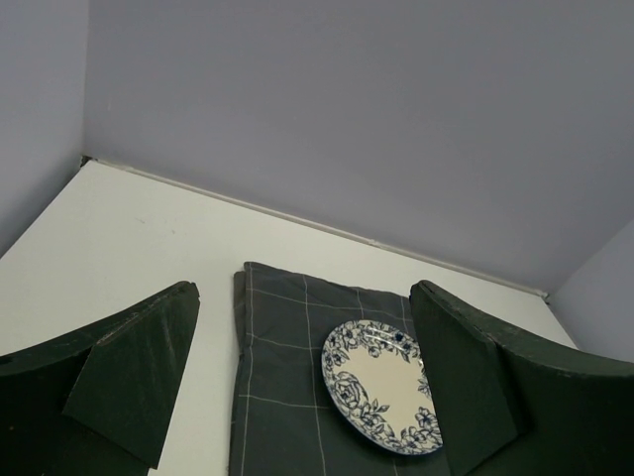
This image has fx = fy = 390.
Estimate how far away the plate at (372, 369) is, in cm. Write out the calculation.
Actual span ≈ 20.1 cm
Opposite edges: (360, 320), (394, 451)
Apparent span = √((394 - 360)² + (451 - 320)²) = 135 px
Depth = focal length × actual span / apparent span = 390 × 20.1 / 135 = 58.1 cm
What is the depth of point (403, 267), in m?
0.856
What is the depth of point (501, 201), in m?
0.858
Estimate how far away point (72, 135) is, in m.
0.665
